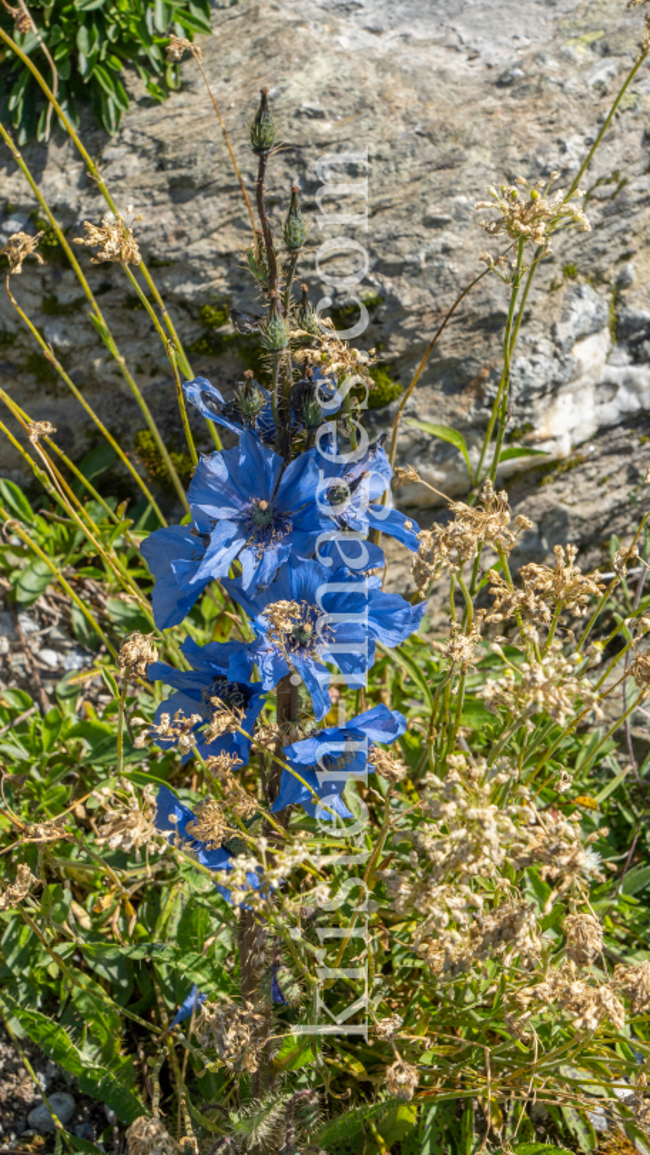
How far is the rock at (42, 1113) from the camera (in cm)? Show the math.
Edges: (32, 1127), (72, 1095)
Physical size ≈ 3.0 cm
Size in the image = √((72 - 32)² + (1127 - 1095)²) = 51 px
Focal length ≈ 1920 px
Distance = focal length · physical size / size in the image = 1920 · 3.0 / 51 = 112.9 cm
